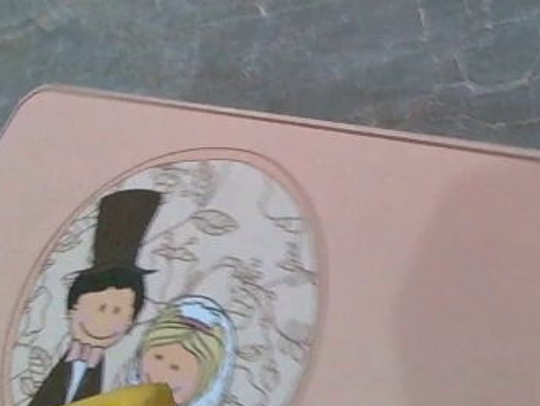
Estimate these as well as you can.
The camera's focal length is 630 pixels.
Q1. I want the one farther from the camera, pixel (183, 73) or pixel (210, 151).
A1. Pixel (183, 73).

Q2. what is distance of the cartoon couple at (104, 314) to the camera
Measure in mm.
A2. 220mm.

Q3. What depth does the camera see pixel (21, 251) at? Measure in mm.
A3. 249mm.

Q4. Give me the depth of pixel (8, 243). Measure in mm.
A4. 253mm.

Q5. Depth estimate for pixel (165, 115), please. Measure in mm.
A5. 247mm.

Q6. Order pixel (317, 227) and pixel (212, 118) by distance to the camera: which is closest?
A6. Pixel (317, 227).

